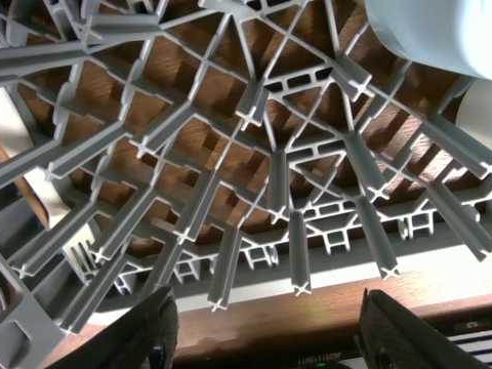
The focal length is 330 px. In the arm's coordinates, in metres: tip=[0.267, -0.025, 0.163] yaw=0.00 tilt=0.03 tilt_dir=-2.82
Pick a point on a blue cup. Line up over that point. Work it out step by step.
Blue cup: pixel (487, 37)
Where the gripper would land: (278, 136)
Offset right in the image ≈ 0.065 m
Offset up in the image ≈ 0.070 m
Image right, in the arm's axes = (cos(yaw), sin(yaw)) = (cos(0.00), sin(0.00)) = (1.000, 0.000)
Image up, in the arm's axes = (-sin(yaw), cos(yaw)) = (0.000, 1.000)
Move = offset right × image right + offset up × image up = 0.065 × (1.000, 0.000) + 0.070 × (0.000, 1.000) = (0.065, 0.070) m
Target = tip + move = (0.267, -0.025) + (0.065, 0.070) = (0.332, 0.045) m
Distance to move = √(0.065² + 0.070²) = 0.096 m
Lined up to begin with (within 0.02 m)? 0.096 ≥ 0.02, so no
